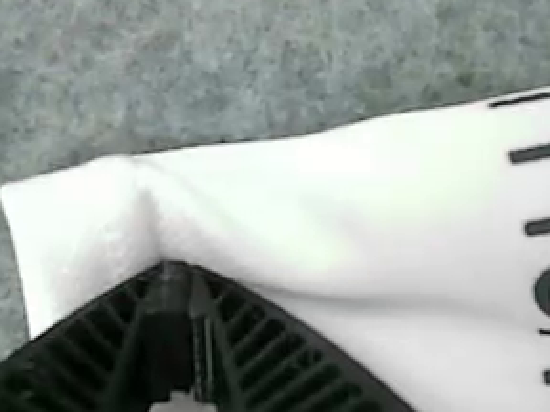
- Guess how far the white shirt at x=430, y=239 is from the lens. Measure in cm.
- 11.7 centimeters
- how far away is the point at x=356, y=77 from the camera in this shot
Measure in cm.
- 12.1 centimeters
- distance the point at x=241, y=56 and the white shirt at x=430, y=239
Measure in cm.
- 3.6 centimeters
